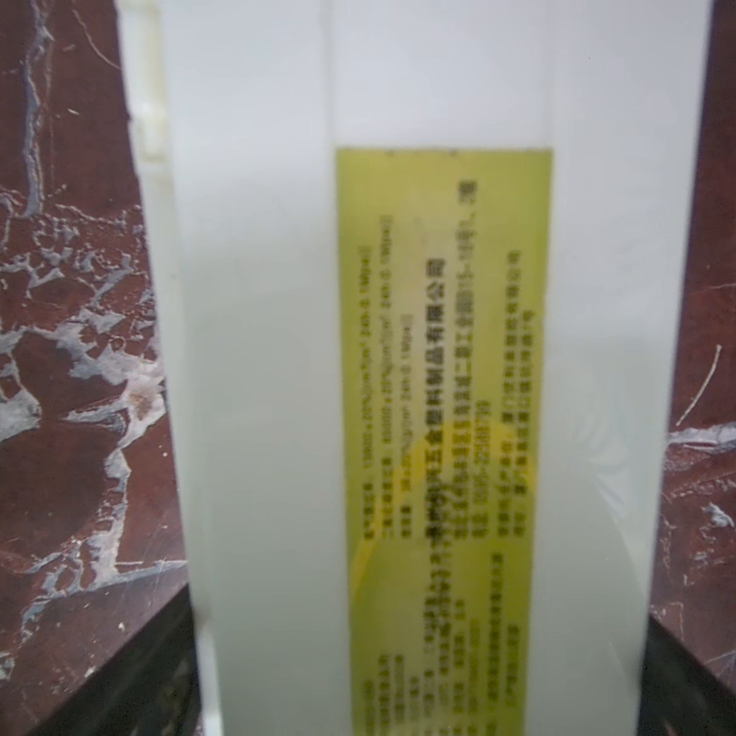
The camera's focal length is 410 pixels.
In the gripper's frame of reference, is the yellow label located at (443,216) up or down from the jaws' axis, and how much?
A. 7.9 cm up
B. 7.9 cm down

A. 7.9 cm up

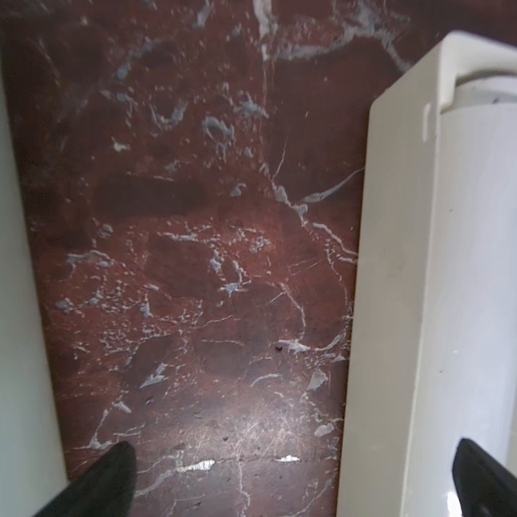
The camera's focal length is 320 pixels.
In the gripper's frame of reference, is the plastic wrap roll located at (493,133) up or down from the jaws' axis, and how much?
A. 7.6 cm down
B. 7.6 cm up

B. 7.6 cm up

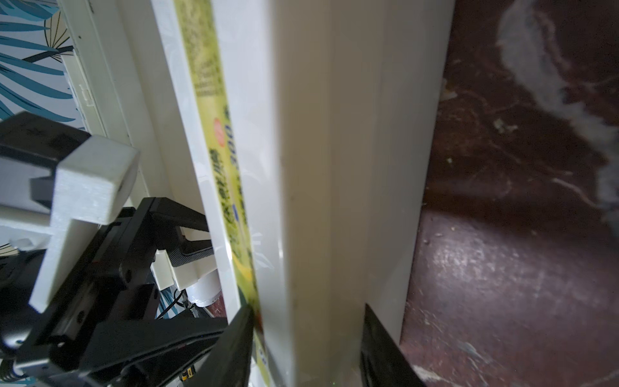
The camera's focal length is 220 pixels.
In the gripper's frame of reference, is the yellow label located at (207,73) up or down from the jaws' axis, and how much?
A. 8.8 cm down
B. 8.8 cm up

B. 8.8 cm up

